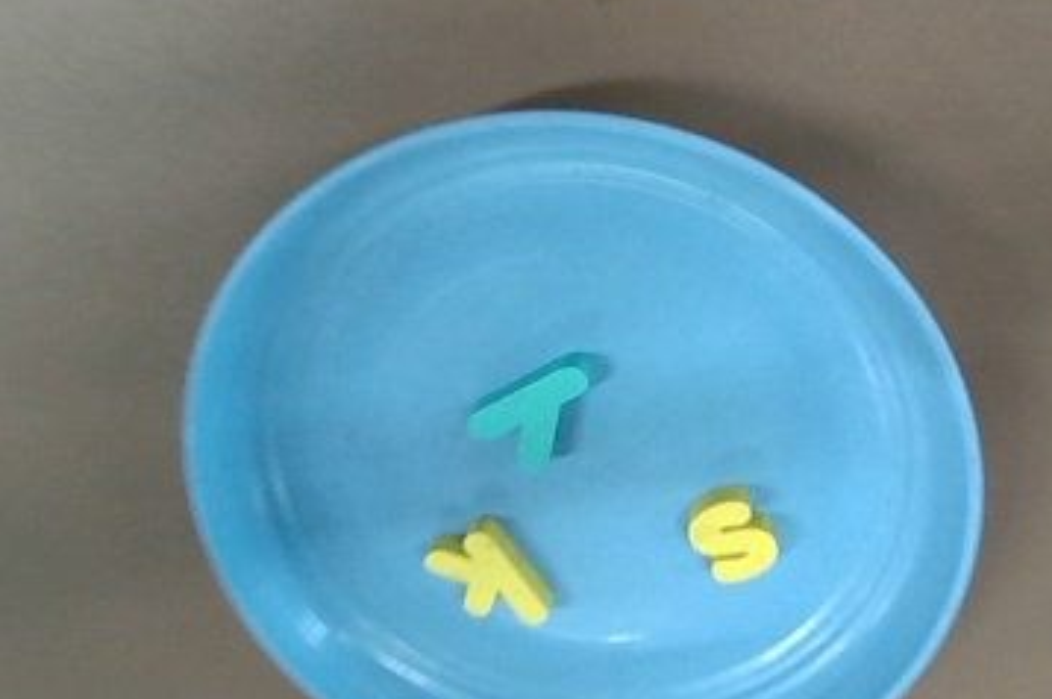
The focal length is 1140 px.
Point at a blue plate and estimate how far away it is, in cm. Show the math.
Location: (844, 274)
Endpoints: (186, 461), (980, 461)
Span in pixels = 980 - 186 = 794 px
Actual span: about 19.6 cm
Depth = focal length * actual span / span in pixels = 1140 * 19.6 / 794 = 28.1 cm
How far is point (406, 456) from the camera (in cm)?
30.6
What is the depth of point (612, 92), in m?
0.267
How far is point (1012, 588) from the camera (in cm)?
30.6
